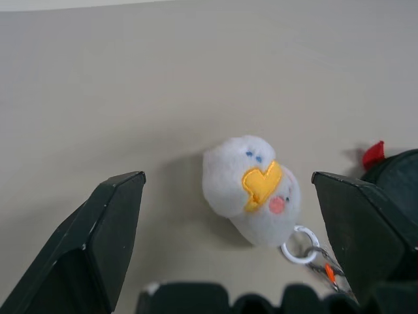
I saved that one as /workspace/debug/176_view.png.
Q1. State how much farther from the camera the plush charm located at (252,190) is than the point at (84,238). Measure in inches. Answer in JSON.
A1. {"result_in": 2.9}

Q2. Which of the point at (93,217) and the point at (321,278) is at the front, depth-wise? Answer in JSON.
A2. {"result": "point at (93,217)"}

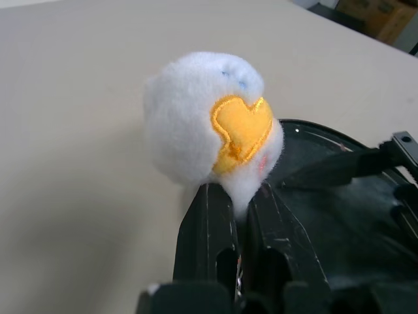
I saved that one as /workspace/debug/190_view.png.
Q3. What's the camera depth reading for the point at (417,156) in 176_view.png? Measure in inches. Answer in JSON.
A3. {"result_in": 8.1}

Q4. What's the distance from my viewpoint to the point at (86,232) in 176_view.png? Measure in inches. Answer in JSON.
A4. {"result_in": 2.4}

